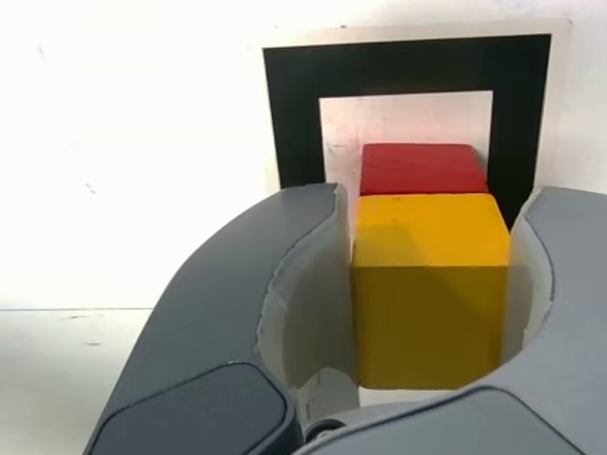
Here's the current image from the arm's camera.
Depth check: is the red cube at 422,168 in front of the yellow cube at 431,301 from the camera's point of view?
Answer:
no
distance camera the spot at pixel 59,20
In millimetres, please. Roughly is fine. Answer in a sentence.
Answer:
The spot at pixel 59,20 has a depth from the camera of 195 mm.
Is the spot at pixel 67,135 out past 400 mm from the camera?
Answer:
no
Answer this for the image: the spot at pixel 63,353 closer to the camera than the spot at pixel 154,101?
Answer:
no
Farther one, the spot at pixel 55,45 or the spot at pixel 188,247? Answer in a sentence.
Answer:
Between the spot at pixel 55,45 and the spot at pixel 188,247, the one lying at greater depth is the spot at pixel 188,247.
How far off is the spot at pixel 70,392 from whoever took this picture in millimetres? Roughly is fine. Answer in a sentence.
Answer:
Looking through the camera, the spot at pixel 70,392 is about 286 mm away.
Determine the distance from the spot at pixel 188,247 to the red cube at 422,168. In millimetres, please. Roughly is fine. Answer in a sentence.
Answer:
Taking depth into account, the spot at pixel 188,247 and the red cube at 422,168 are 109 mm apart.
